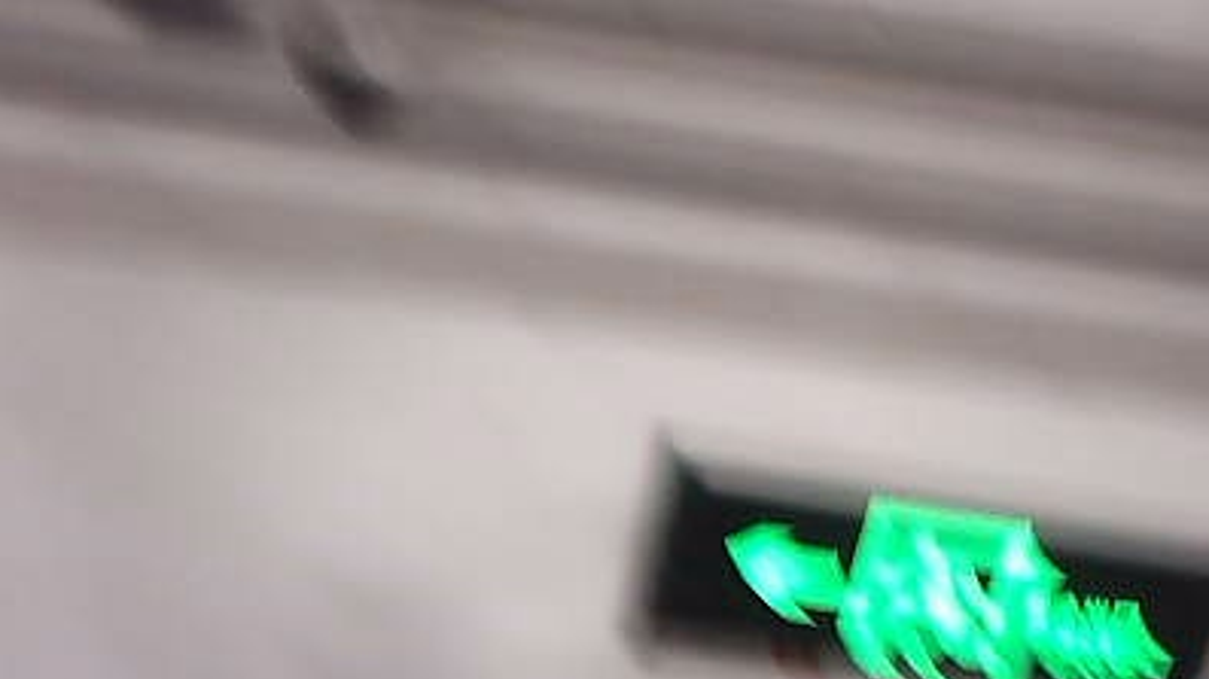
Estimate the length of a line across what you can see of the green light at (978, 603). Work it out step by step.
Physical size: about 26.6 cm
Endpoints: (738, 565), (1147, 630)
Size in pixels = sqrt((1147 - 738)^2 + (630 - 565)^2) = 414 px
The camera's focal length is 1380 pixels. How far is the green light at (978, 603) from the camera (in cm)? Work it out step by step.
Depth = focal length * physical size / size in pixels = 1380 * 26.6 / 414 = 88.7 cm
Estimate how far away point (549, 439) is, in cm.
84.6
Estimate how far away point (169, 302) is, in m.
0.815
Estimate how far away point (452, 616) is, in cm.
90.3
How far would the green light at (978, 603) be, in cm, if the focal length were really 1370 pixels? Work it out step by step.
Depth = focal length * physical size / size in pixels = 1370 * 26.6 / 414 = 88.0 cm
